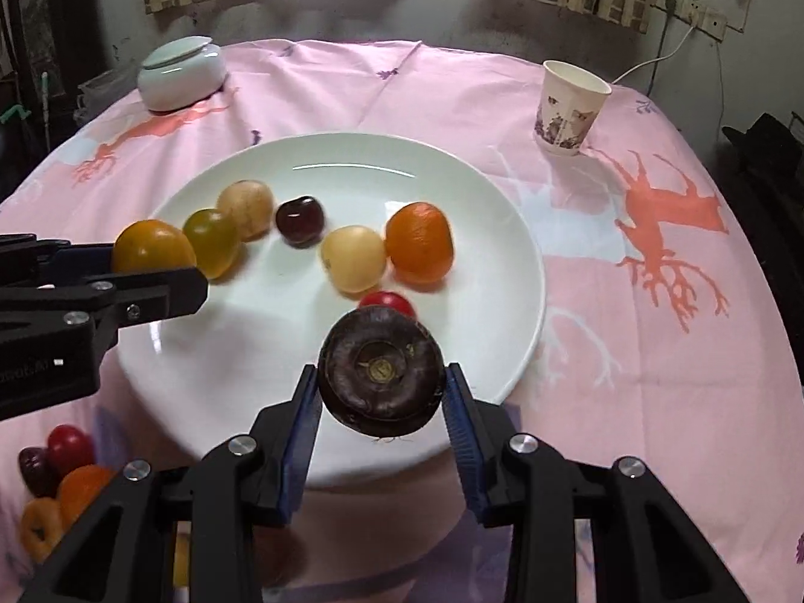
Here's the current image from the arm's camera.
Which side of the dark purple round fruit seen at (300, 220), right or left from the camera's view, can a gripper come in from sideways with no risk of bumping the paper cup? left
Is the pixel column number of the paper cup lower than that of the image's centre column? no
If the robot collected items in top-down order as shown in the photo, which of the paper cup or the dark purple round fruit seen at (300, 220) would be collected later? the dark purple round fruit
